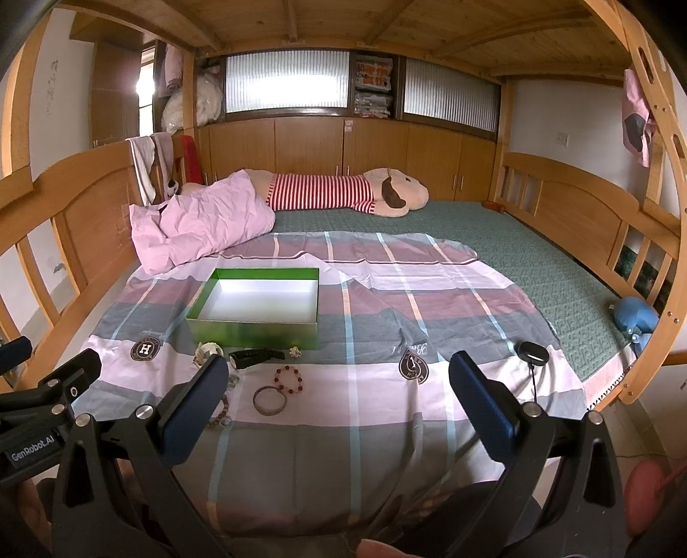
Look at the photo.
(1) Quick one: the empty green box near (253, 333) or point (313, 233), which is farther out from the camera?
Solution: point (313, 233)
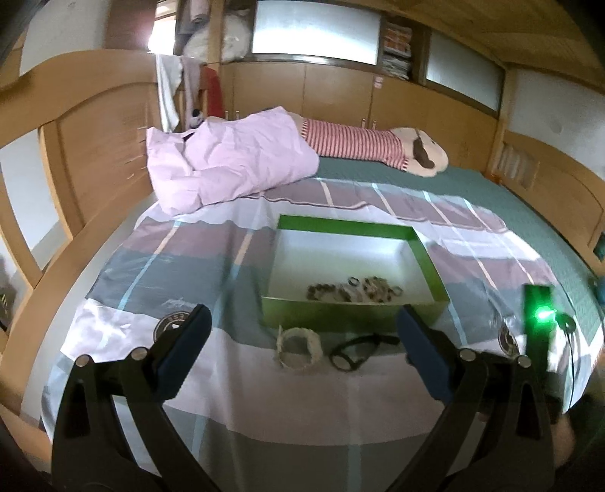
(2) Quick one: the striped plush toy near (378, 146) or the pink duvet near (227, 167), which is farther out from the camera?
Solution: striped plush toy
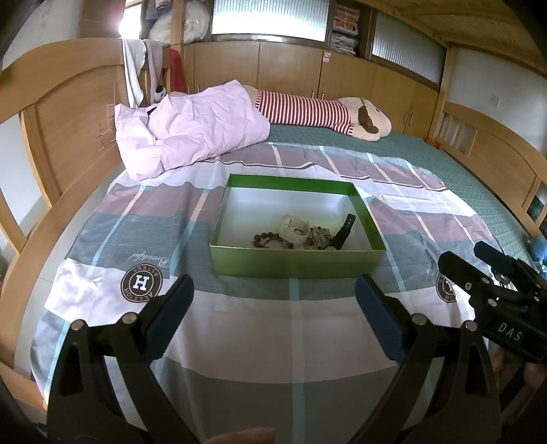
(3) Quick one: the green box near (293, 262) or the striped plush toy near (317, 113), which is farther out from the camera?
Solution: striped plush toy
